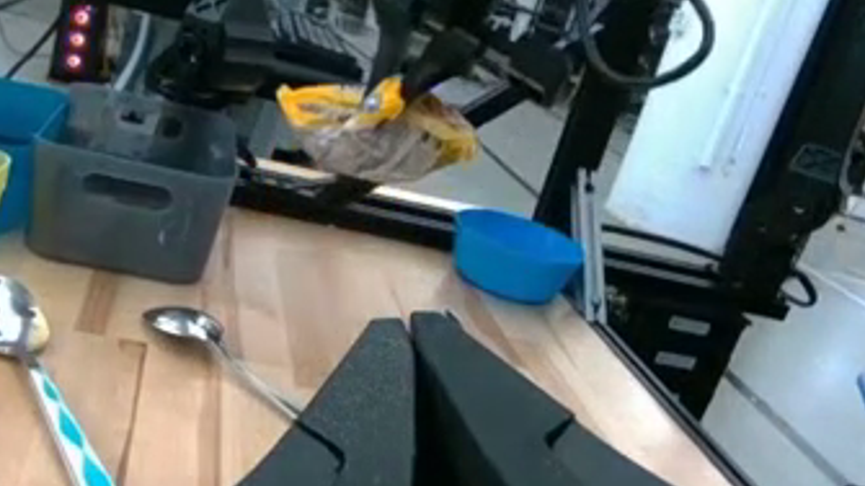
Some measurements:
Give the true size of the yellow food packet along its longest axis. 12.1 centimetres
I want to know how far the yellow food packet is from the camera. 56.5 centimetres
